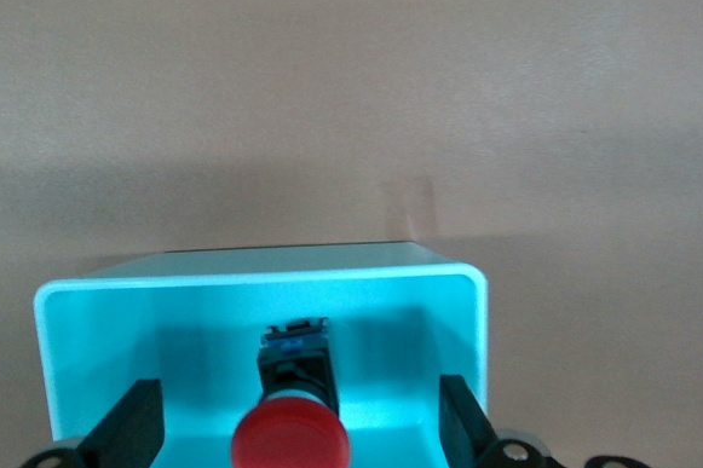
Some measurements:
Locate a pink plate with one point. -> The camera can't see the pink plate from here.
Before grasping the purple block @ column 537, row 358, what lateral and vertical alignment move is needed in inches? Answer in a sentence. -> I don't see any purple block in this image.
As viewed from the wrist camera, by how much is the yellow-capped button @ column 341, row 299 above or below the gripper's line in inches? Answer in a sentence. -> This photo doesn't show any yellow-capped button.
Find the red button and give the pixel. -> column 289, row 449
